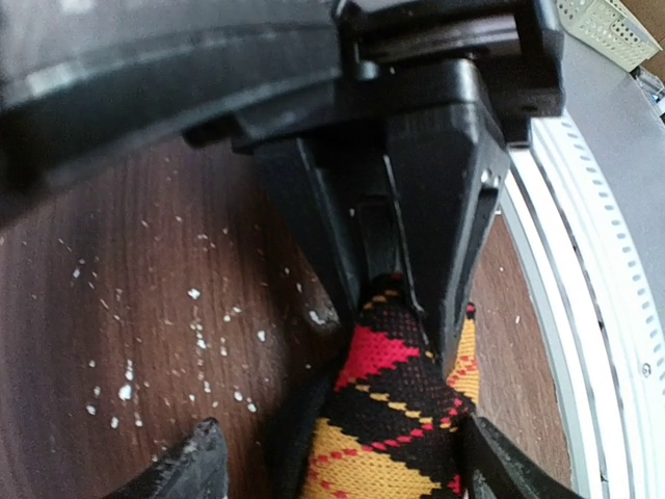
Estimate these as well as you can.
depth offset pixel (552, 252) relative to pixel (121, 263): 6 cm.
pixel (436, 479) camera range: 8 cm.
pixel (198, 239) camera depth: 13 cm.
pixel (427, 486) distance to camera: 8 cm.
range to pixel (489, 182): 9 cm.
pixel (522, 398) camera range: 14 cm.
